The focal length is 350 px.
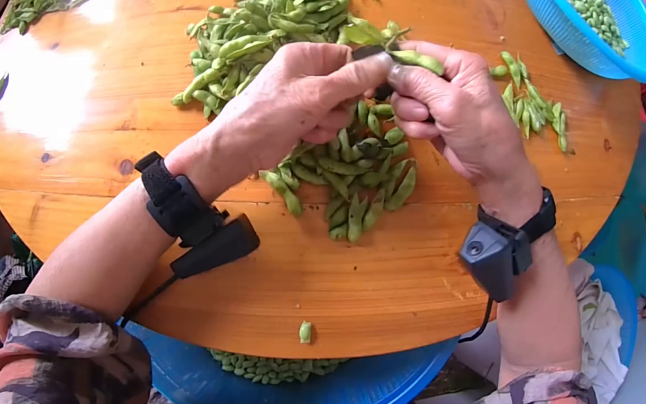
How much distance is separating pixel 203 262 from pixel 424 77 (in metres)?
0.213

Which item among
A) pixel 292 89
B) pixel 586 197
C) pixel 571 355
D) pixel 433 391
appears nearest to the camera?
pixel 292 89

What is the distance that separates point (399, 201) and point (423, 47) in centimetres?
13.4

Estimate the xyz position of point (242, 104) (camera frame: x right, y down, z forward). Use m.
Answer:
(-0.052, -0.062, 0.211)

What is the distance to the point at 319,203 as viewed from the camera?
0.300 metres

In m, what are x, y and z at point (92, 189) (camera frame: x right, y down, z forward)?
(-0.225, -0.007, 0.284)

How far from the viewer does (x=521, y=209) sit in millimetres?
223

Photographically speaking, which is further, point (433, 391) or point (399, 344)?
point (433, 391)

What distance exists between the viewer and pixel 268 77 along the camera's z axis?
215 mm

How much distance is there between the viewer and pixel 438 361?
0.319 m

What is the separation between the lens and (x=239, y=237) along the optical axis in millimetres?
259

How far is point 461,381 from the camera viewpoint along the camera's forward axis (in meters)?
1.009

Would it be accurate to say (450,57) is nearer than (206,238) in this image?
Yes

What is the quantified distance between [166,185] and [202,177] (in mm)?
25

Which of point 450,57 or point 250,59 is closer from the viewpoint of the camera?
point 450,57

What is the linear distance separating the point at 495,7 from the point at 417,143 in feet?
0.809

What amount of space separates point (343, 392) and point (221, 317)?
199 millimetres

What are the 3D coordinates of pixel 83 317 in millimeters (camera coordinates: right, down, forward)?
(-174, 91, 200)

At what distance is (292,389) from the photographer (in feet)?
1.302

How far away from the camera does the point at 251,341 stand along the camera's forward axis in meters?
0.275

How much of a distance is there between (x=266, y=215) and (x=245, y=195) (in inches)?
1.01

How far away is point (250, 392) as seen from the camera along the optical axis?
0.378m

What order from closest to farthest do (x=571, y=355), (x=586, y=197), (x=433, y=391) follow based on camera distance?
(x=571, y=355), (x=586, y=197), (x=433, y=391)
